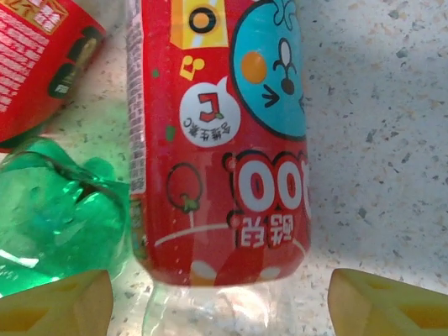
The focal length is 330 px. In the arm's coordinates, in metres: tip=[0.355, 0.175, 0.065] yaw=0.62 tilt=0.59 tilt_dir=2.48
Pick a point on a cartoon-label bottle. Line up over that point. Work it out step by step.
Cartoon-label bottle: at (222, 128)
Spot straight below the gripper: (219, 287)
Offset right in the picture ≈ 0.004 m
Offset up in the picture ≈ 0.043 m
Picture right, in the arm's axes = (cos(yaw), sin(yaw)) = (cos(0.62), sin(0.62)) = (0.814, 0.581)
Picture up, in the arm's axes = (-sin(yaw), cos(yaw)) = (-0.581, 0.814)
Move = offset right · picture right + offset up · picture up = 0.004 · (0.814, 0.581) + 0.043 · (-0.581, 0.814) = (-0.022, 0.037) m
Target = tip + move = (0.355, 0.175) + (-0.022, 0.037) = (0.333, 0.212) m
Length of the move = √((-0.022)² + 0.037²) = 0.043 m
Lined up already (within 0.02 m)? 0.043 ≥ 0.02, so no
